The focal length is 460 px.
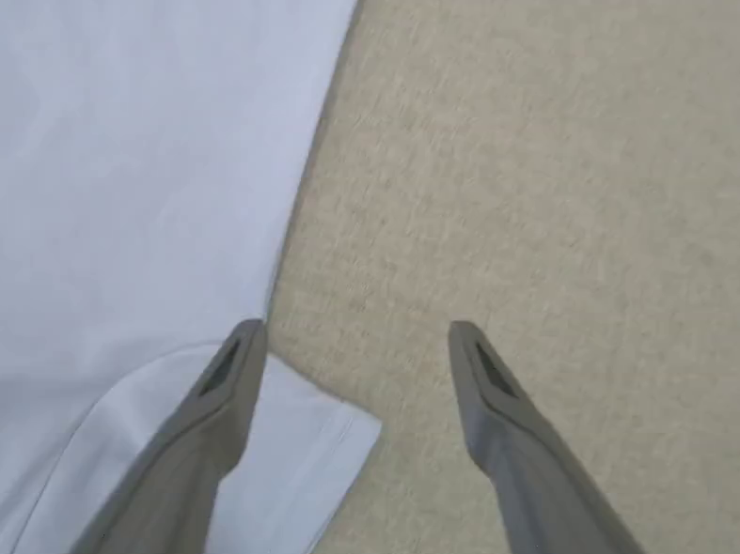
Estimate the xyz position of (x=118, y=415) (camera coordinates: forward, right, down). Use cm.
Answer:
(18.4, -10.1, 5.6)

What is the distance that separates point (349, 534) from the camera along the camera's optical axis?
0.190m

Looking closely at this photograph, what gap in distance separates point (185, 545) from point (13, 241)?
17.9cm

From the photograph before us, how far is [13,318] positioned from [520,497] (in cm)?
20.4

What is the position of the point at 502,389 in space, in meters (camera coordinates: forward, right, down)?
(0.087, 0.025, 0.021)

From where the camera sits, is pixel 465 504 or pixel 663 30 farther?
pixel 663 30

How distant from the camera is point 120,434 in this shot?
0.183 metres

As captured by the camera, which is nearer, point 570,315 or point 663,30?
point 570,315

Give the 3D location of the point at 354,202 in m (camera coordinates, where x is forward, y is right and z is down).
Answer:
(0.208, -0.007, -0.034)

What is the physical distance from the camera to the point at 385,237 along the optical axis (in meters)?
0.207

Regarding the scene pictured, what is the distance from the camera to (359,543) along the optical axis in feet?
0.626

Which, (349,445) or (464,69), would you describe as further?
(464,69)

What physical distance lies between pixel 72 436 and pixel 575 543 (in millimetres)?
194

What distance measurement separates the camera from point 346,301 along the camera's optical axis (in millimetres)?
199

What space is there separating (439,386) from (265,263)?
9.0cm

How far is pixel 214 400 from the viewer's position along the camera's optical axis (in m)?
0.081

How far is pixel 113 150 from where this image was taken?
198 millimetres

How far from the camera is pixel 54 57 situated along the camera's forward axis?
0.667 feet

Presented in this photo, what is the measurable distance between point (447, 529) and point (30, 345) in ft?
0.613

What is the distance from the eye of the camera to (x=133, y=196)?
19.5 centimetres

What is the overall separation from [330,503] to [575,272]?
149 mm

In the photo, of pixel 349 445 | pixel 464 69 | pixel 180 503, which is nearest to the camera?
pixel 180 503

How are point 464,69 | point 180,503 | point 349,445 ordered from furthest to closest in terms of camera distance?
1. point 464,69
2. point 349,445
3. point 180,503
